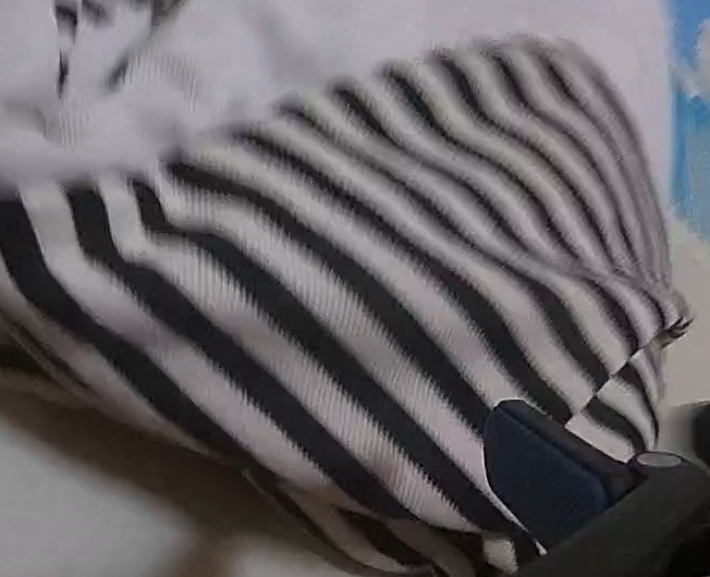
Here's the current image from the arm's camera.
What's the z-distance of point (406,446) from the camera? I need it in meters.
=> 0.194
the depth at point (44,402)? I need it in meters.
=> 0.211
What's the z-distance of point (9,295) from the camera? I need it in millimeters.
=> 165
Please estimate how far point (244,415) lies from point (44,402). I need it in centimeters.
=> 6.6
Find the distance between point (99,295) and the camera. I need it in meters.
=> 0.169
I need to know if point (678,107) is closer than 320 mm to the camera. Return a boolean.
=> false
